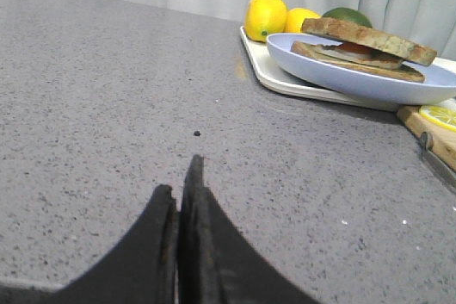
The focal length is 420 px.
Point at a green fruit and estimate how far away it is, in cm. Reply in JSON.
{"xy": [353, 14], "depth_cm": 63.3}
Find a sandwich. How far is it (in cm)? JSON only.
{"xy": [368, 49], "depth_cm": 48.9}
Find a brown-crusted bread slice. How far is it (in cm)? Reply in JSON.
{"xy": [332, 27], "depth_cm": 45.8}
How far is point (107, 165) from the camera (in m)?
0.278
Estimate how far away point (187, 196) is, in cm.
12.1
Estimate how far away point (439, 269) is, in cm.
24.2
